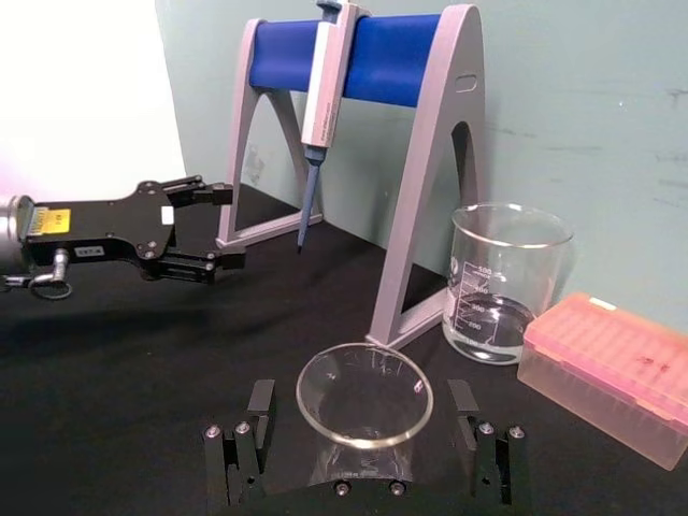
1. Which is at less depth: the surface at column 127, row 474 or the surface at column 345, row 68?
[A] the surface at column 345, row 68
[B] the surface at column 127, row 474
B
2. I need the actual distance from the surface at column 574, row 39 to the surface at column 281, row 74, not the on-screen one.
[A] 0.790 m
[B] 0.280 m
[C] 0.470 m
B
3. Looking at this photo, what's the depth of the surface at column 38, row 134?
[A] 0.855 m
[B] 0.190 m
[C] 0.403 m
[D] 0.090 m
A
4. From the camera, how far is the surface at column 574, row 39?
[A] 1.154 m
[B] 0.327 m
[C] 0.614 m
B
5. Using depth, how far is the surface at column 345, row 68 from the surface at column 38, row 134?
[A] 1.328 m
[B] 0.792 m
[C] 0.472 m
[D] 0.282 m
B
6. Could you estimate how far the surface at column 281, row 74 is from the camera?
[A] 0.858 m
[B] 0.456 m
B
7. The surface at column 288, row 411 and the surface at column 127, row 474: distance?
[A] 0.062 m
[B] 0.376 m
[C] 0.206 m
[D] 0.113 m
D
8. How far away does the surface at column 65, row 402 sit from the point where this was shot?
[A] 0.170 m
[B] 0.327 m
[C] 0.088 m
B
